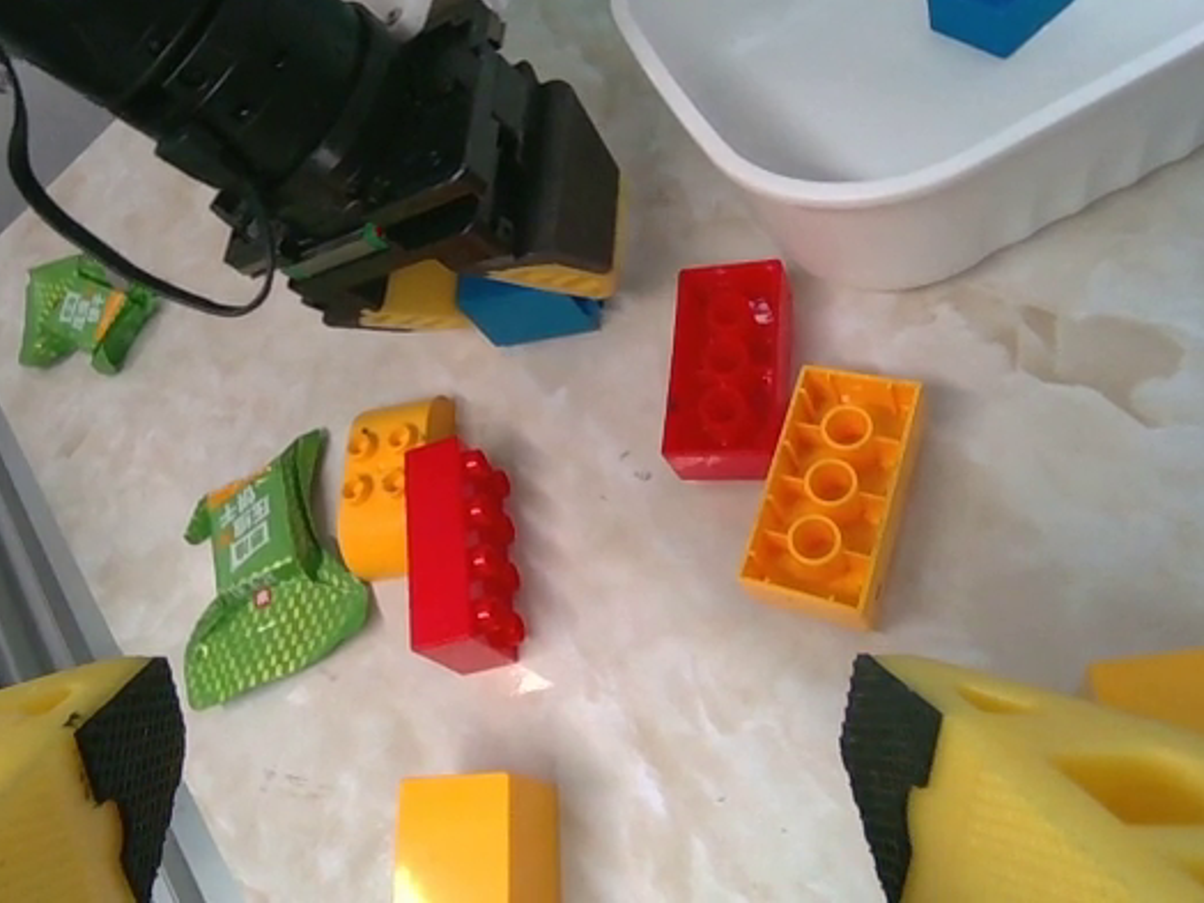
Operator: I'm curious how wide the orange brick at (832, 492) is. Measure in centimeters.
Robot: 3.4 centimeters.
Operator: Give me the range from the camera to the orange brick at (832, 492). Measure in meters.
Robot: 0.239 meters.
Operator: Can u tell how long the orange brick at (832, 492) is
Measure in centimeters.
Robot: 6.5 centimeters.
